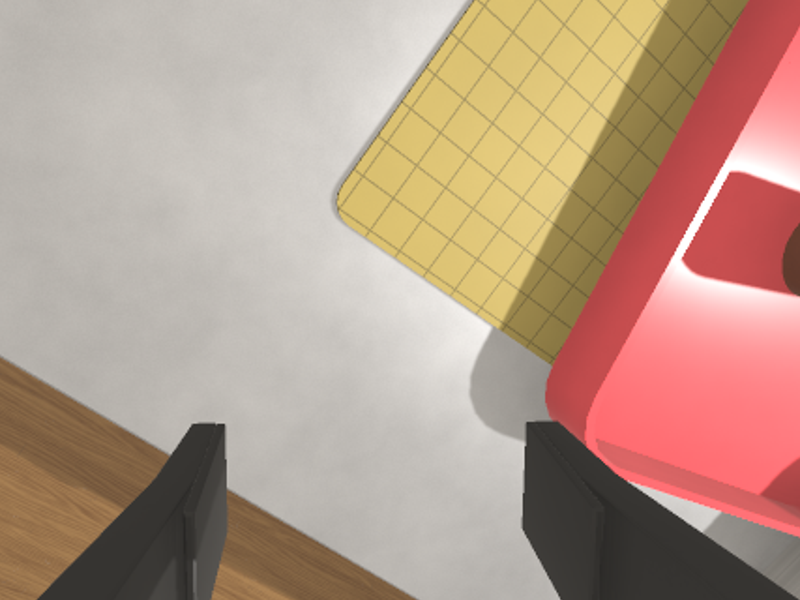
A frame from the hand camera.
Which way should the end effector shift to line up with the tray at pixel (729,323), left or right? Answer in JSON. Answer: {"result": "right"}
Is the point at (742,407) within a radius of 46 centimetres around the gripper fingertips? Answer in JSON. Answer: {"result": true}
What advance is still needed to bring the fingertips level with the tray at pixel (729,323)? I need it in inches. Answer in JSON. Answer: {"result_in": 7.7}
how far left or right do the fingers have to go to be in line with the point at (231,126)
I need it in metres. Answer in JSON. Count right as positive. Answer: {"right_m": -0.047}
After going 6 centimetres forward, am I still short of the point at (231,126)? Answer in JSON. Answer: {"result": true}
